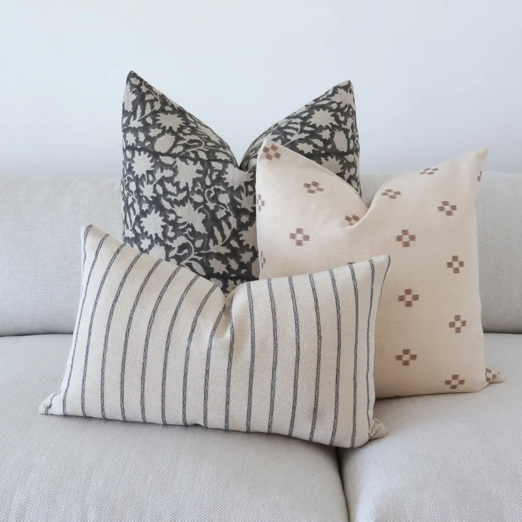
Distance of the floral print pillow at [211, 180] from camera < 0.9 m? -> No.
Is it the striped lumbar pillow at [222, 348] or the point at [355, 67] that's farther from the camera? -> point at [355, 67]
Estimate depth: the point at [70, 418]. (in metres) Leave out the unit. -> 1.50
